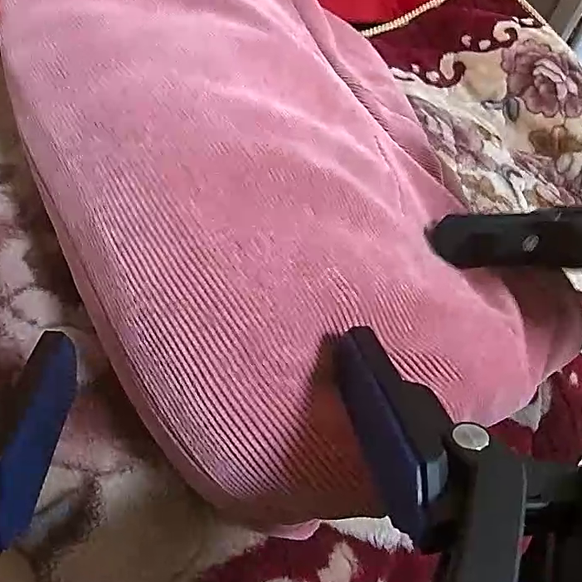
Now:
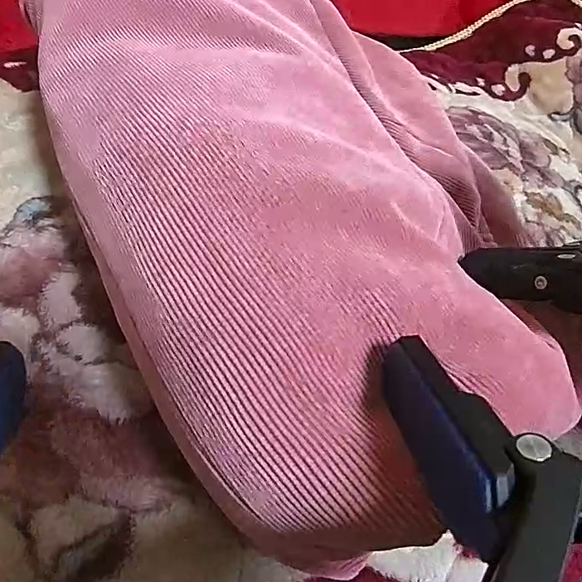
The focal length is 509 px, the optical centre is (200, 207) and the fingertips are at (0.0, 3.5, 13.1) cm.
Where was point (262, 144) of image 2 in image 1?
[227, 115]
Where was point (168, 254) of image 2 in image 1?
[132, 223]
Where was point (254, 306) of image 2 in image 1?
[217, 279]
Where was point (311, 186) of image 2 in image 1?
[277, 159]
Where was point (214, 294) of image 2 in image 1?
[177, 266]
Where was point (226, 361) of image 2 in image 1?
[188, 334]
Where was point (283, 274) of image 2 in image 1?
[247, 248]
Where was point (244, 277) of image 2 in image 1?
[208, 250]
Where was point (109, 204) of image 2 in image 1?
[71, 170]
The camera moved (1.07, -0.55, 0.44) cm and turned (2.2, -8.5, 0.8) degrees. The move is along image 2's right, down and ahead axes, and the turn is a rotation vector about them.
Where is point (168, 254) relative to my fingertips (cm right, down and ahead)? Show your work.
Same point in image 1: (132, 223)
Lens distortion: small
Corrected for the turn = (132, 223) rotated by (-2.2, 8.5, -0.8) degrees = (208, 243)
Disparity in x = 208 - 168 = 40 px
Pixels from centre = 208 - 200 = 8 px
Depth = (focal length · move right - pixels from centre · move ahead) / disparity = (509 · 1.07 - 8 · 0.44) / 40 = (544.63 - 3.52) / 40 = 541.11 / 40 = 13.5 cm
Right of the camera = (x - centre x) · depth / focal length = (168 - 200) · 13.5 / 509 = -0.8 cm
Down from the camera = (y - centre y) · depth / focal length = (254 - 207) · 13.5 / 509 = 1.2 cm
From the fingertips = (right, down, depth) - fingertips = (-0.8, 1.2, 13.5) - (0.0, 3.5, 13.1) = (-0.8, -2.3, 0.4) cm
Would the fingertips close on that exact spot? no
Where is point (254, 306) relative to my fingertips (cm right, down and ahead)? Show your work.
Same point in image 1: (217, 279)
Lens distortion: small
Corrected for the turn = (217, 279) rotated by (-2.2, 8.5, -0.8) degrees = (295, 300)
Disparity in x = 295 - 254 = 41 px
Pixels from centre = 295 - 200 = 95 px
Depth = (focal length · move right - pixels from centre · move ahead) / disparity = (509 · 1.07 - 95 · 0.44) / 41 = (544.63 - 41.8) / 41 = 502.83 / 41 = 12.3 cm
Right of the camera = (x - centre x) · depth / focal length = (254 - 200) · 12.3 / 509 = 1.3 cm
Down from the camera = (y - centre y) · depth / focal length = (306 - 207) · 12.3 / 509 = 2.4 cm
From the fingertips = (right, down, depth) - fingertips = (1.3, 2.4, 12.3) - (0.0, 3.5, 13.1) = (1.3, -1.1, -0.8) cm
Would the fingertips close on that exact spot? maybe
